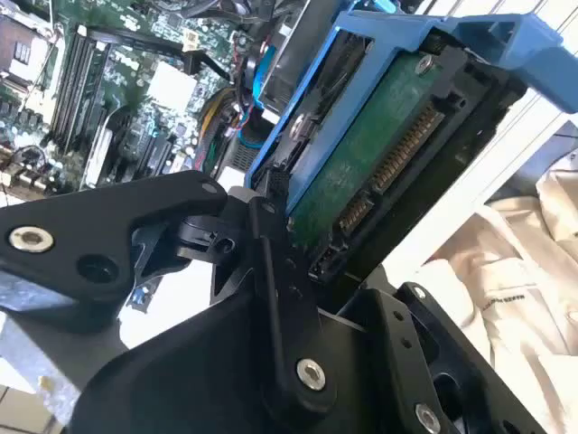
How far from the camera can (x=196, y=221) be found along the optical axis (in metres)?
0.102

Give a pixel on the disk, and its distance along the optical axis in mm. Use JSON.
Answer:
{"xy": [369, 163], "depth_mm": 105}

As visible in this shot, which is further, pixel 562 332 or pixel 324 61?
pixel 562 332

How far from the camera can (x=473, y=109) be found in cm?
8.6

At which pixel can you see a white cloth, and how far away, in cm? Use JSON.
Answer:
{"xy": [507, 270], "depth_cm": 62.7}

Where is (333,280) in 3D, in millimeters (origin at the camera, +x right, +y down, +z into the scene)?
(14, 20, 113)

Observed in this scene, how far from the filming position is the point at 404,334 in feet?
0.284

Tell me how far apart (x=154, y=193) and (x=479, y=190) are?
0.524 meters

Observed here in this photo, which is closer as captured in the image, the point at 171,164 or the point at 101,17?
the point at 101,17

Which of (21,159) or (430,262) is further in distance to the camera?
(430,262)

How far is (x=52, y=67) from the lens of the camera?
39.6 centimetres

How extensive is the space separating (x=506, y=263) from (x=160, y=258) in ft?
2.250

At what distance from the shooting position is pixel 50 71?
39.9 cm

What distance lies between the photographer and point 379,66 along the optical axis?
114 millimetres

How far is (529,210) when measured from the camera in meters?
0.763

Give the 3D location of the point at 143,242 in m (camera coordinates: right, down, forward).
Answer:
(-0.037, 0.007, 0.092)

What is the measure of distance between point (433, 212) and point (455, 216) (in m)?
0.036

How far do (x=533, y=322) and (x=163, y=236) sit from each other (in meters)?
0.646

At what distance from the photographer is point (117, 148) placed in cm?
43.9
